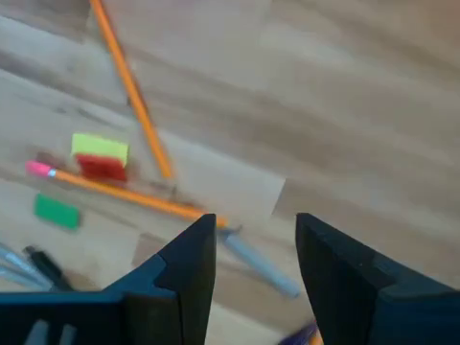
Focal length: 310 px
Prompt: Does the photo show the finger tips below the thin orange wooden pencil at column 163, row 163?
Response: Yes.

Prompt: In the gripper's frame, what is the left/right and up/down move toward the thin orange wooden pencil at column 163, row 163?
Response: Left 6.6 cm, down 2.5 cm.

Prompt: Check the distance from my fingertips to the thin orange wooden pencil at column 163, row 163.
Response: Approx. 16.2 cm.

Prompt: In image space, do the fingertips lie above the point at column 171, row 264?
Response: Yes.

